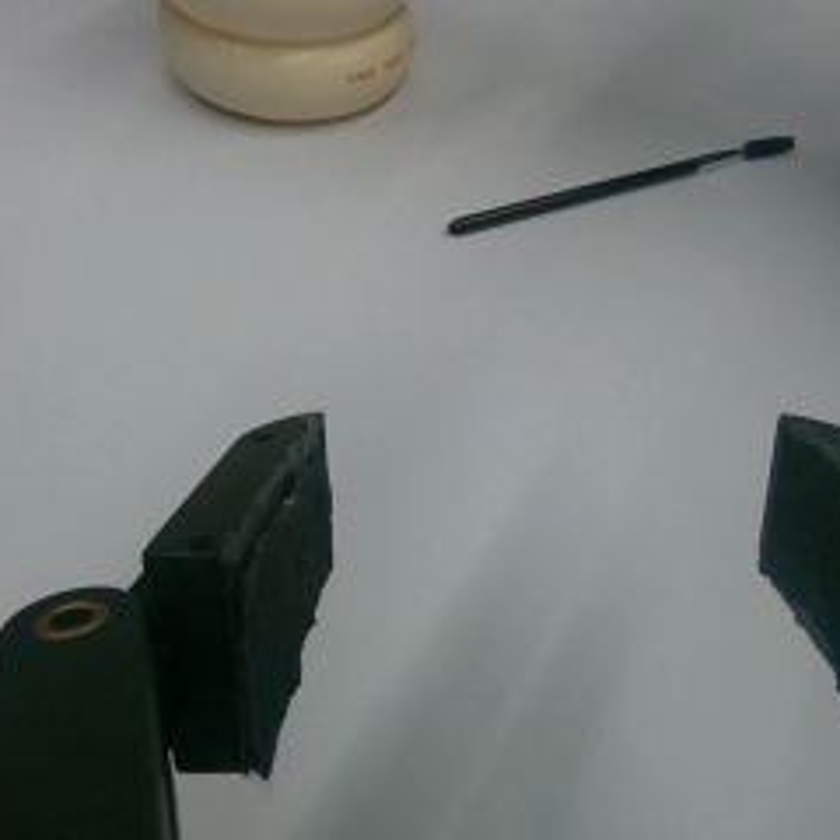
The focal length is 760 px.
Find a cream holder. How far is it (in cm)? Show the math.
Pixel: (285, 78)
Opposite edges: (169, 61), (407, 61)
Size in the image = 407 - 169 = 238 px
Actual size ~ 9.1 cm
Distance = focal length * actual size / size in the image = 760 * 9.1 / 238 = 29.1 cm
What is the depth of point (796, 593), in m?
0.095
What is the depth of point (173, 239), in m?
0.255
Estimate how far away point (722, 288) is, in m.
0.272
